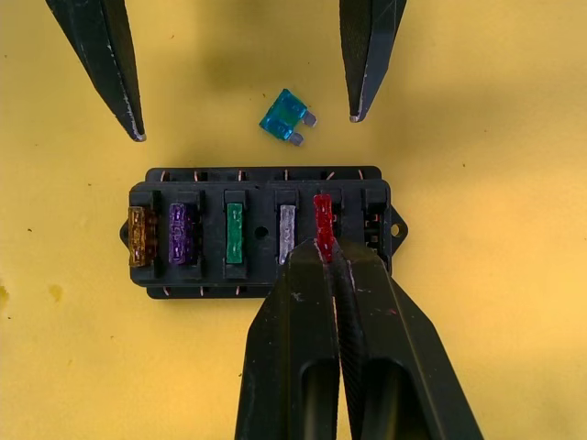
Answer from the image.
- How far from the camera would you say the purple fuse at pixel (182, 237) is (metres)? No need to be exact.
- Maybe 0.13 metres.
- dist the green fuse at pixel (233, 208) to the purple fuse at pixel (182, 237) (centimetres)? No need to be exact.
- approx 2 centimetres
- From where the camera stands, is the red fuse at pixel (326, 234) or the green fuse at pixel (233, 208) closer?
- The red fuse, it seems.
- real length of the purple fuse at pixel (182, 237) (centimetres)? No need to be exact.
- Probably 2 centimetres.
